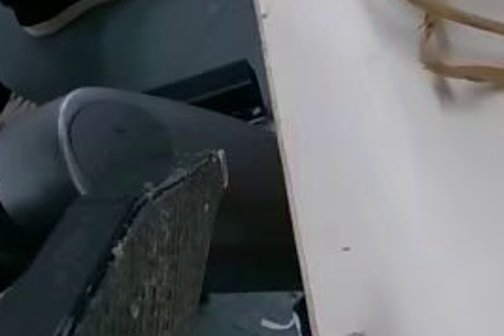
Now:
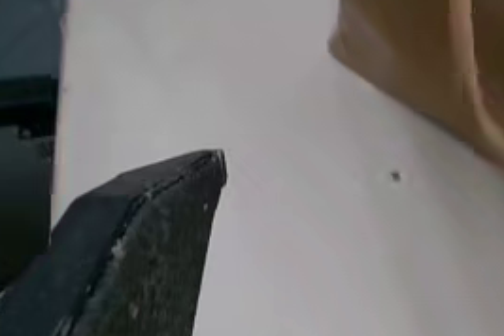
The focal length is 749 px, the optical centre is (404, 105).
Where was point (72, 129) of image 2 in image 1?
[285, 49]
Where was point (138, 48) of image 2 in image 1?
out of view
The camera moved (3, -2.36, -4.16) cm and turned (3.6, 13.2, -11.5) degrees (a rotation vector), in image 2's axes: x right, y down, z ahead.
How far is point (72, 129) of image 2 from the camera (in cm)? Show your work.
Same point in image 1: (285, 49)
Lens distortion: small
With the camera's turn undone = (285, 49) rotated by (-3.6, -13.2, 11.5) degrees = (110, 52)
Parallax in y = 52 - 129 = -77 px
Pixels from centre = 52 - 105 = -53 px
Depth = (focal length * move down - pixels from centre * move ahead) / parallax = (749 * (-2.36) - (-53) * (-4.16)) / (-77) = (-1767.64 - 220.48) / (-77) = -1988.12 / (-77) = 25.8 cm
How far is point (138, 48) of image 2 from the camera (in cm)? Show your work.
Same point in image 1: out of view, so can't triangulate
Depth ≈ 28.3 cm
